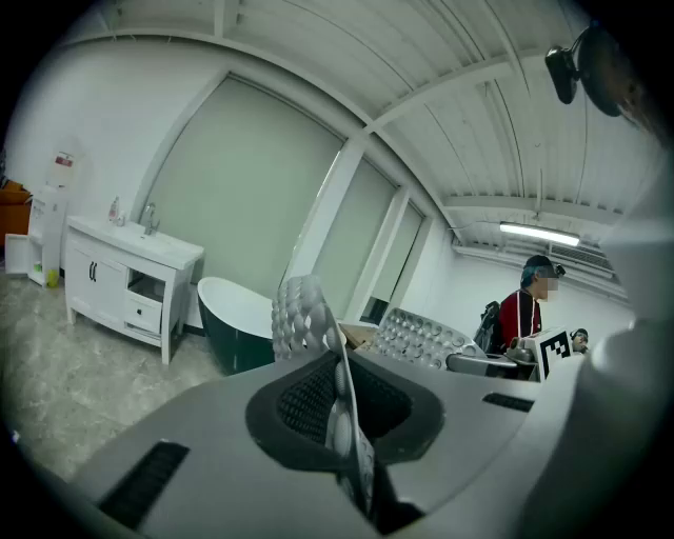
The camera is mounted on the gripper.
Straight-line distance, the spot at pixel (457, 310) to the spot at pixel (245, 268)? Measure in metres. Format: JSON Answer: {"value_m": 3.880}
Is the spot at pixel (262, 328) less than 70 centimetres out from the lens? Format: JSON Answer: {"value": false}
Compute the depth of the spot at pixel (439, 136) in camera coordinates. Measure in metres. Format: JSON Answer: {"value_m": 1.281}
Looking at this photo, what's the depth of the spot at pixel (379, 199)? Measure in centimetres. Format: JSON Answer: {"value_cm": 204.0}
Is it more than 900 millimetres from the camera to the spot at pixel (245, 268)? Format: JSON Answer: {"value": true}
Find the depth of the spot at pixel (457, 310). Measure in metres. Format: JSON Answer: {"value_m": 2.893}
